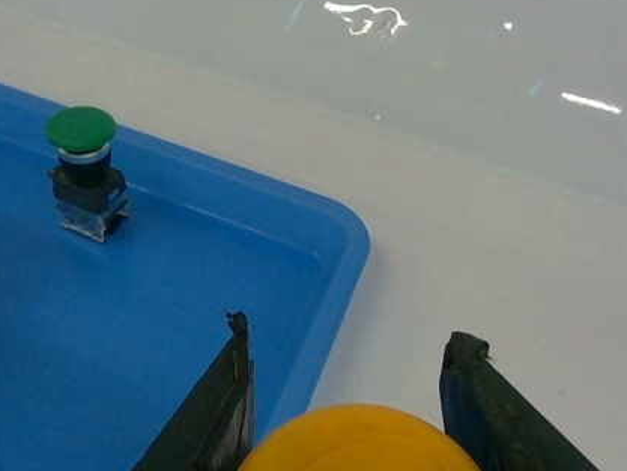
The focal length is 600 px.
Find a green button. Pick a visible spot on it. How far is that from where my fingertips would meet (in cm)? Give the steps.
Where the fingertips would meet: at (344, 357), depth ≈ 10.1 cm
Green button: at (78, 130), depth ≈ 32.5 cm
Forward = object depth − fingertip depth = 32.5 − 10.1 = 22.4 cm
Right of the fingertips ≈ -12.4 cm
Down from the fingertips ≈ -7.2 cm
Straight-line distance = √(forward² + right² + down²) = √(22.4² + (-12.4)² + (-7.2)²) = 26.6 cm
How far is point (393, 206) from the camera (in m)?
0.432
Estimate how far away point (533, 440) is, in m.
0.072
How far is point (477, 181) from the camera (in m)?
0.471
